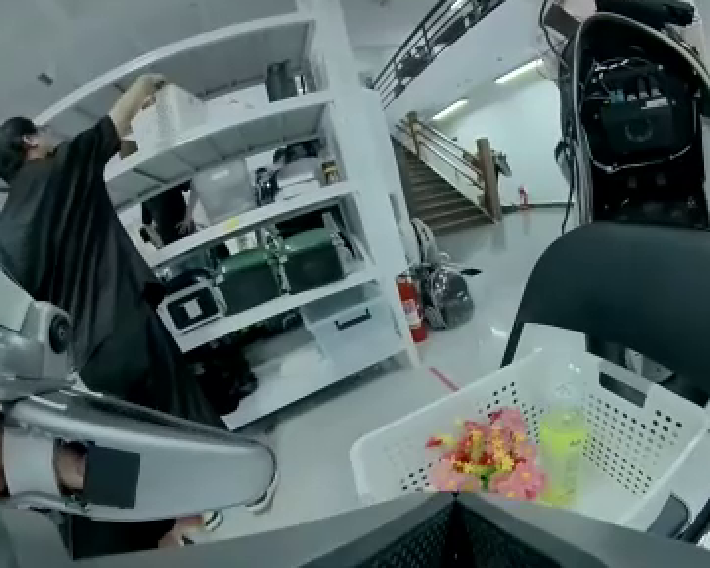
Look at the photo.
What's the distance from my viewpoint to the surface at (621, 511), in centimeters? Maybe 22.5 cm.
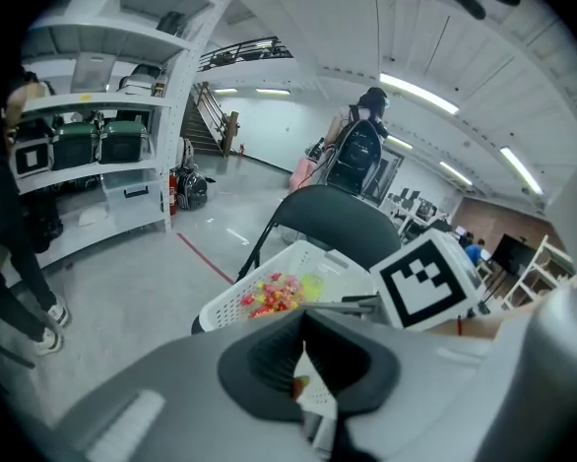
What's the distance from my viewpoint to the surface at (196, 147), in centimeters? Maybe 322.4 cm.
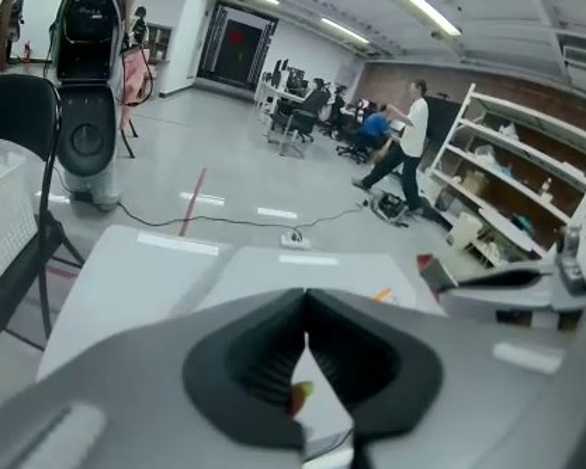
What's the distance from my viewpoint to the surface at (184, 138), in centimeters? Maybe 204.2 cm.
